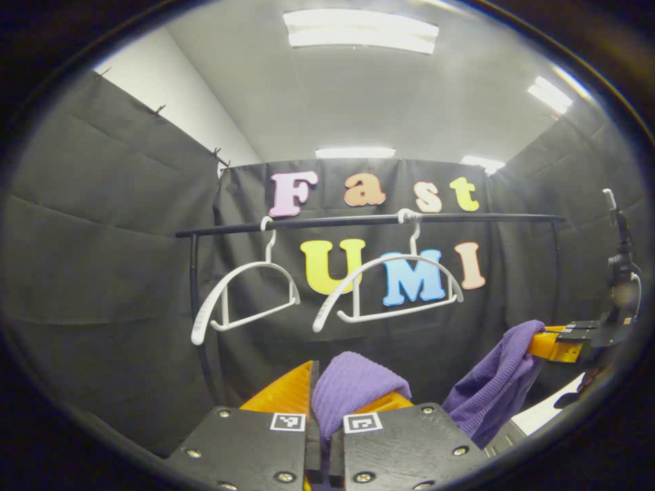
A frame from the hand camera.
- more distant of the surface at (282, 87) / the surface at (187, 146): the surface at (282, 87)
